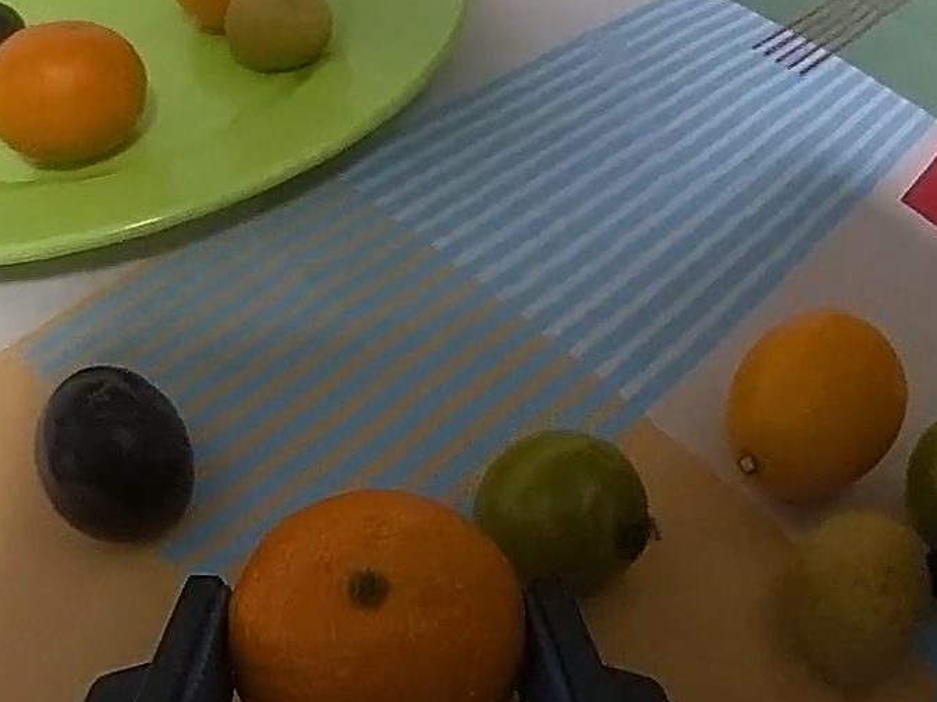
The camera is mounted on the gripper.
[request] Compared to the pale yellow-green fruit located at column 855, row 601, does the green fruit located at column 563, row 510 lie to the left or the right in this wrist-camera image?
[reply] Left.
[request] Which direction, right or left, would a robot push the orange located at column 378, row 630 to get it to the green fruit located at column 563, row 510?
[reply] Right.
[request] Using the yellow-orange fruit located at column 813, row 403 as the anchor, say whether the dark plum is right or left of it in the image.
[reply] Left.
[request] The pale yellow-green fruit located at column 855, row 601 doesn't move. Which direction in the frame, up or down, does the yellow-orange fruit located at column 813, row 403 have to travel to reach it?
[reply] Down.
[request] To head to the yellow-orange fruit located at column 813, row 403, should the orange located at column 378, row 630 move down or up in the image?
[reply] Up.
